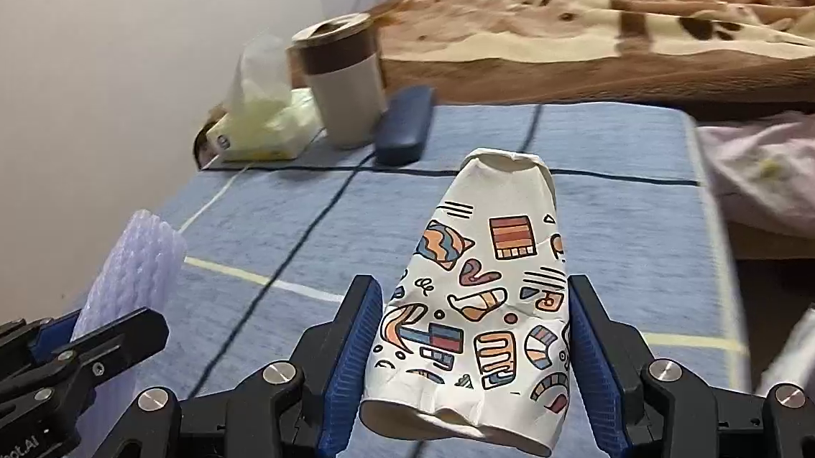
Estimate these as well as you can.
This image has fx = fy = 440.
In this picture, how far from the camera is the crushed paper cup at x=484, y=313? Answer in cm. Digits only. 10.3
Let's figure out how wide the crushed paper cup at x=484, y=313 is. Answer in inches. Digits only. 1.7
